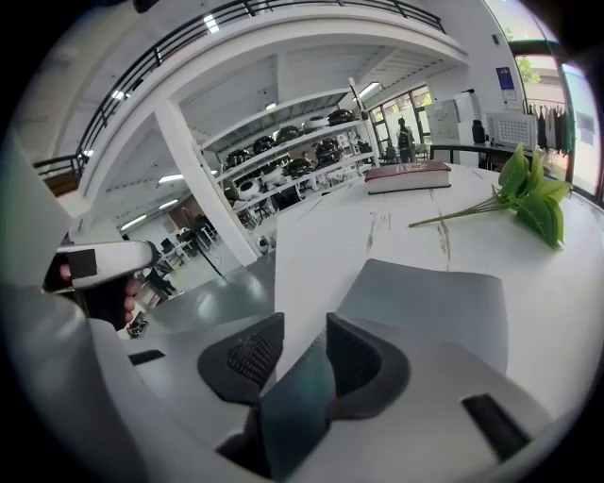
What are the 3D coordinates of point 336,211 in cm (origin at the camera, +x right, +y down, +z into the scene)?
(7.8, -7.9, 36.4)

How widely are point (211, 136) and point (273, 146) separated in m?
2.582

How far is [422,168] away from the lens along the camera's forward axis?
0.928 ft

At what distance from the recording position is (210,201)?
149.3 centimetres

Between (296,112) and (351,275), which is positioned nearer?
(351,275)

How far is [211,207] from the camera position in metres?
1.527

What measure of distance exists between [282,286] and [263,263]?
6.372 ft

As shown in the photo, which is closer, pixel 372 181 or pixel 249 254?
pixel 372 181

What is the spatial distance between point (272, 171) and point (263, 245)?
1.440 m

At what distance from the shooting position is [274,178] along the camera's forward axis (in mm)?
1628

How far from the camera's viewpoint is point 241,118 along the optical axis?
8.131ft

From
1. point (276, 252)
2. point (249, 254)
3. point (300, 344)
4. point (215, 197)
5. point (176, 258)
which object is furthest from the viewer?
point (176, 258)

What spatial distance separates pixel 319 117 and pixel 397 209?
191.9 cm

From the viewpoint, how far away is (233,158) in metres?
1.419

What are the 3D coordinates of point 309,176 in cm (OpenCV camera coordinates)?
(3.1, -77.5, 160.5)

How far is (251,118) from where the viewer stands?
3.912 ft

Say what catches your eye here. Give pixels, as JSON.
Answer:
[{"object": "notebook", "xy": [425, 302]}]

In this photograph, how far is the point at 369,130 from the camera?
138.4cm
